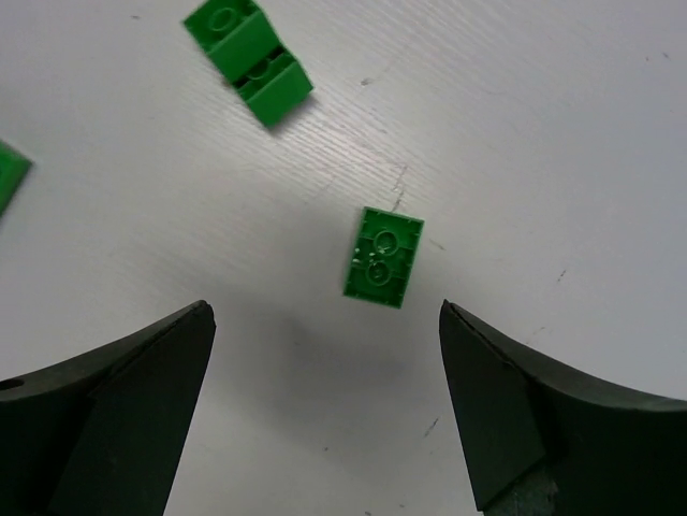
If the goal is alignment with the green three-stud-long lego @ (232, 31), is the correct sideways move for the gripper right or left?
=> Left.
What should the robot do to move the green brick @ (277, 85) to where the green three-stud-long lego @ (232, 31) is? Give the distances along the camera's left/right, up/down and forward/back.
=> 1.8 cm left / 1.9 cm up / 1.2 cm back.
